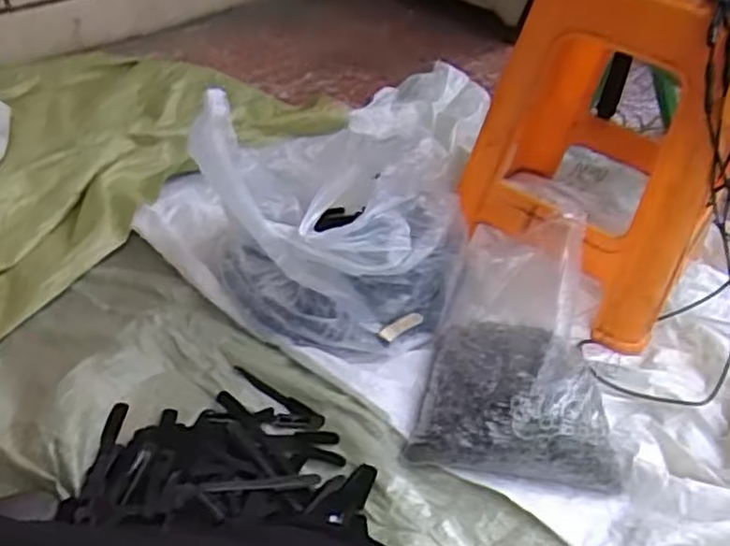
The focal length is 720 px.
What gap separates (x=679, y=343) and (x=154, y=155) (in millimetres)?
869

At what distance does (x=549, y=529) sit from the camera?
31.48 inches

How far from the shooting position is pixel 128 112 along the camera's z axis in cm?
125.2

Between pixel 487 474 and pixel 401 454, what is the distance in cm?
10.3

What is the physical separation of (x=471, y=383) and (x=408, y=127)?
2.172ft

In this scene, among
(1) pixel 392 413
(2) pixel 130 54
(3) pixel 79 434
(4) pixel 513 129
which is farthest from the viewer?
(2) pixel 130 54

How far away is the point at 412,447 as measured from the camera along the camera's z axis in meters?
0.849

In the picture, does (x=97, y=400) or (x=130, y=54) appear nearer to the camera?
(x=97, y=400)

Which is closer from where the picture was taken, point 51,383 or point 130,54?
point 51,383

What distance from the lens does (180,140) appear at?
1174 mm

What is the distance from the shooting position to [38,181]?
1071mm

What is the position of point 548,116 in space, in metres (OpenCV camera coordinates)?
(0.330, -0.281, 1.286)

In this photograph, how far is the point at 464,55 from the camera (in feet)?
5.787

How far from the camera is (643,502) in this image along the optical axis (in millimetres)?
840

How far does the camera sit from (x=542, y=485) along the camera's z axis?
0.837m

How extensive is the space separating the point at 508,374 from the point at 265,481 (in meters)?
0.316

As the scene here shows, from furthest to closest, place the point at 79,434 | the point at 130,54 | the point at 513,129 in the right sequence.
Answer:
the point at 130,54 → the point at 513,129 → the point at 79,434

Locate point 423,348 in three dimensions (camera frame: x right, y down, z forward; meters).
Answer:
(0.078, 0.101, 0.960)

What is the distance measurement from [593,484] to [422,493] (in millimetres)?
203

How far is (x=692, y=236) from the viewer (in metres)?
1.001

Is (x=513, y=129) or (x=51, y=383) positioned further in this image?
(x=513, y=129)

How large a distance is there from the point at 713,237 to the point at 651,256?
304 millimetres

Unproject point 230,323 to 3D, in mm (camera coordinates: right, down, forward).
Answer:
(-178, 66, 950)
